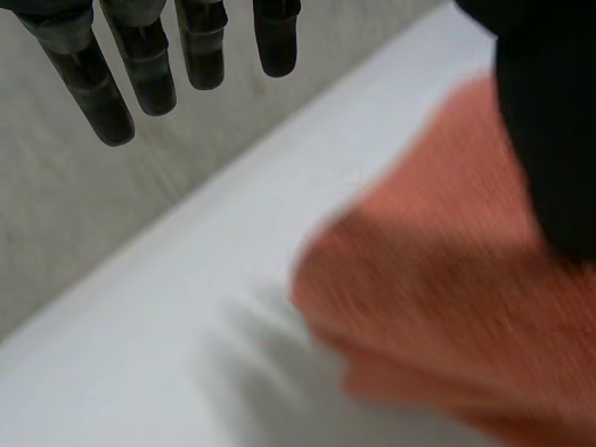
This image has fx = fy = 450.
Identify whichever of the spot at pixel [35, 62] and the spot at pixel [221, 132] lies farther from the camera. The spot at pixel [221, 132].
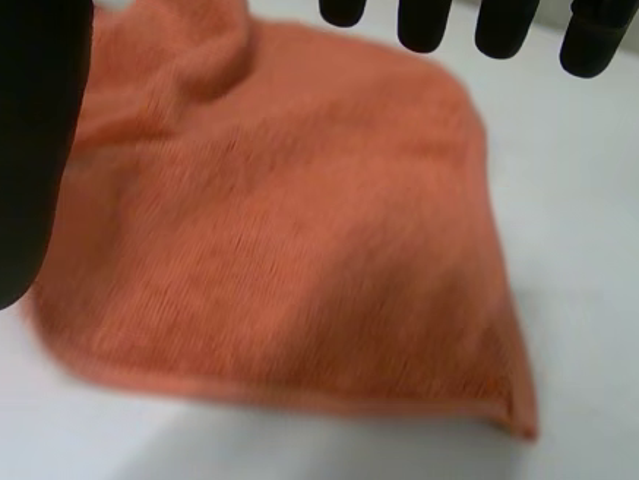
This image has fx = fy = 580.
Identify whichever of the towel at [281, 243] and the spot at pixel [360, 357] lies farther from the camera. The towel at [281, 243].
